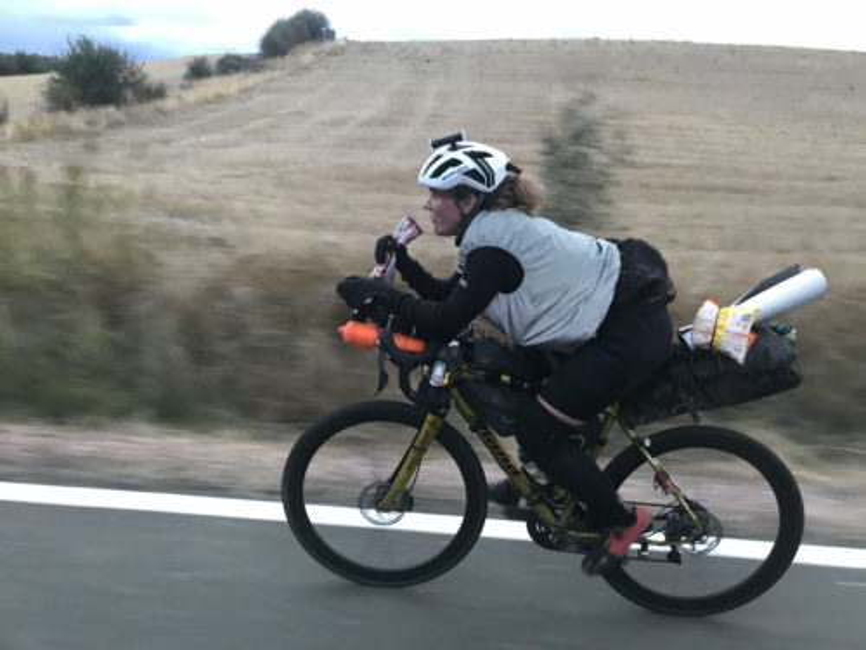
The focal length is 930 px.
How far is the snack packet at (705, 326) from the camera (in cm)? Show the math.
Edges: (710, 298), (698, 347)
Actual size ~ 16.7 cm
Size in pixels = sqrt((710 - 698)**2 + (347 - 298)**2) = 50 px
Depth = focal length * actual size / size in pixels = 930 * 16.7 / 50 = 310.6 cm
